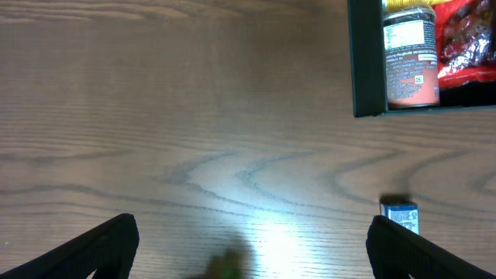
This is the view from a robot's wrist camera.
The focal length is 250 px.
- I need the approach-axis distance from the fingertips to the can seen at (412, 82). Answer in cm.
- 19 centimeters
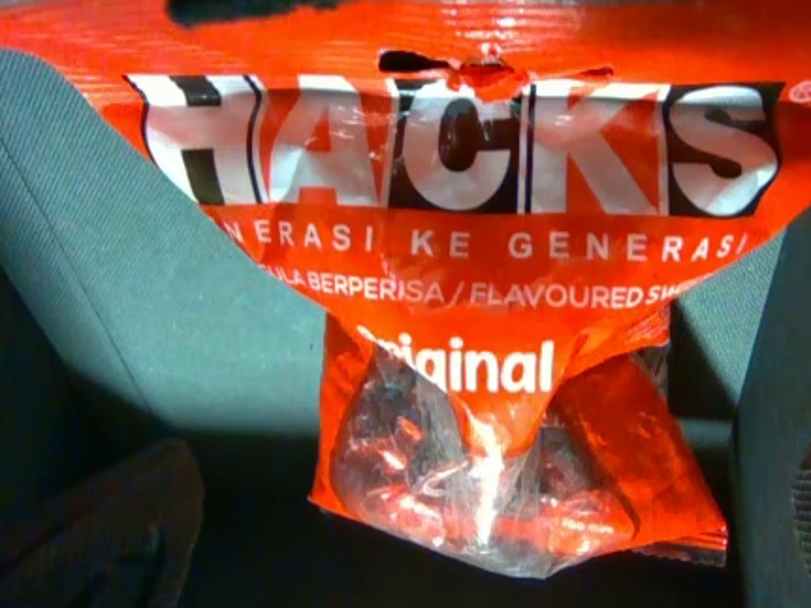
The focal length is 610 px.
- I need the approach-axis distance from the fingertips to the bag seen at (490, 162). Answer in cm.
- 1 centimeter
